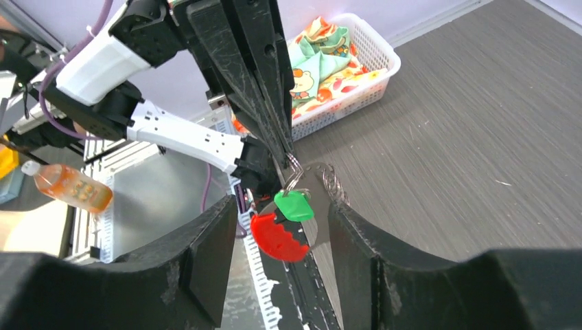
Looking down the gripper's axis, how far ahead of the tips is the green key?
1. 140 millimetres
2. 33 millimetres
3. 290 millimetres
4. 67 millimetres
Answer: 2. 33 millimetres
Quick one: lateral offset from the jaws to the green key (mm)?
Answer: right 8 millimetres
